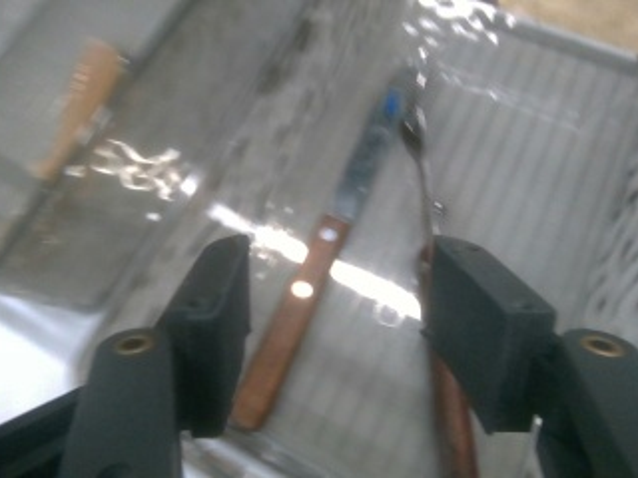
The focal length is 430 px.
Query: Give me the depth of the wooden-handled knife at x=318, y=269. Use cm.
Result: 20.0 centimetres.
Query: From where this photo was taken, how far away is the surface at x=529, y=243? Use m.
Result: 0.206 metres.
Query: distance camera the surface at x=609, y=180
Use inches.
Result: 8.5 inches.
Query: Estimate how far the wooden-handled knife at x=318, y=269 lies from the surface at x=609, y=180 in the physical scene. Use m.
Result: 0.148 metres.
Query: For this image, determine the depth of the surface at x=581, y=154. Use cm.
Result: 22.0 centimetres.
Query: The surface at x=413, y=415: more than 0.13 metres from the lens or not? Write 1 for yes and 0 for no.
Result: 1
